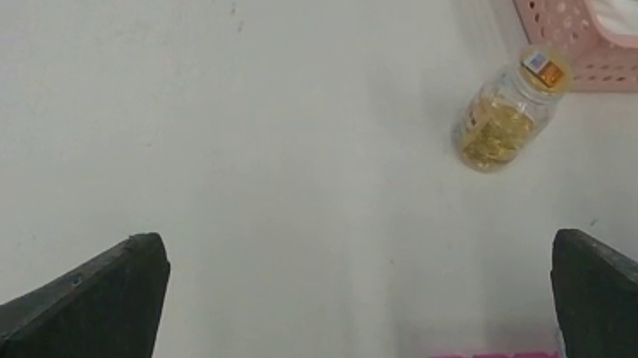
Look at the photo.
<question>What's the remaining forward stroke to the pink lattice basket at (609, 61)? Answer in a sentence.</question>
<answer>Moving straight along its axis, the tool tip reaches the level of the pink lattice basket after 11.8 inches.</answer>
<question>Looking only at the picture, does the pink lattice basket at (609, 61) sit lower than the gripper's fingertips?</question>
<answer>No.</answer>
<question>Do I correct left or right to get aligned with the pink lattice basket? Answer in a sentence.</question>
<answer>To bring the tool in line with the pink lattice basket, nudge it right.</answer>
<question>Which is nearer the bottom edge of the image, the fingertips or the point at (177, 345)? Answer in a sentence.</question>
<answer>The point at (177, 345) is closer to the bottom edge than the fingertips.</answer>
